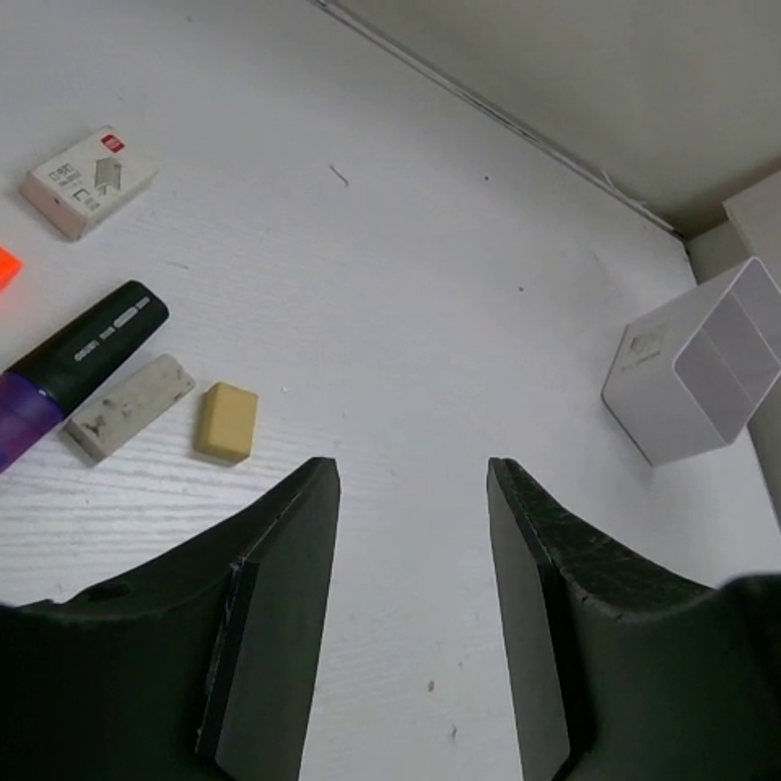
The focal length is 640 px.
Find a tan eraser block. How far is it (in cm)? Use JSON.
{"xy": [230, 407], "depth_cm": 29.8}
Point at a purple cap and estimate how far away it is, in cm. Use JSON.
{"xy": [10, 415], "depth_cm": 23.0}
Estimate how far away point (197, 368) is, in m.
0.307
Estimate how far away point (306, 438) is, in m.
0.336
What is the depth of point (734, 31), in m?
0.610
